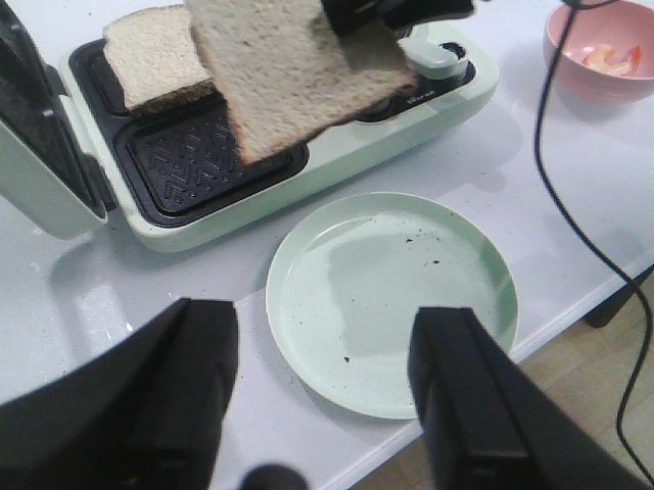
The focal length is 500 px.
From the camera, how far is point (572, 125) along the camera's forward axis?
0.503 metres

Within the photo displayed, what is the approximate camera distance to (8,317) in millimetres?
385

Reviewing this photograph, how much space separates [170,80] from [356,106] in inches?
9.15

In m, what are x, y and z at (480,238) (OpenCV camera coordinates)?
(0.123, 0.013, 0.404)

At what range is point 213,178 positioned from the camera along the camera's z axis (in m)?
0.393

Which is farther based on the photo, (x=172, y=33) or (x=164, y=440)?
(x=172, y=33)

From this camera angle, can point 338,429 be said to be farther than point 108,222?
No

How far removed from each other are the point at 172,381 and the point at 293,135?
0.198 meters

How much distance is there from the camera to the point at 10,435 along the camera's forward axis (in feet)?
0.208

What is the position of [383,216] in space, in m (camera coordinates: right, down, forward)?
(0.048, -0.005, 0.431)

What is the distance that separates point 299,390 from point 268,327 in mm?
53

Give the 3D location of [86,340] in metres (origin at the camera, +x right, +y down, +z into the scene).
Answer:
(-0.179, 0.087, 0.374)

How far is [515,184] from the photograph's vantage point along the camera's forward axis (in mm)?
458

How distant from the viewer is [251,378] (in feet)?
1.168

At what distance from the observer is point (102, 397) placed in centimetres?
7.3

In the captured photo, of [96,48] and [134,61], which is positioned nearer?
[134,61]

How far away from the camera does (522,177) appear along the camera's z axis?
46.3 centimetres

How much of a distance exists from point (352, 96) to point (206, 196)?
0.160 m

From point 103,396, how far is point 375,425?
0.294 meters

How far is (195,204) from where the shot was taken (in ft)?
1.232

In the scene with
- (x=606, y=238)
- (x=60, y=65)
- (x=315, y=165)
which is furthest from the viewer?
(x=60, y=65)

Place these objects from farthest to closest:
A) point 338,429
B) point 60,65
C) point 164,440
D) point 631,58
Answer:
1. point 631,58
2. point 60,65
3. point 338,429
4. point 164,440

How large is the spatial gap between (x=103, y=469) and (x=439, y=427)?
5.5cm
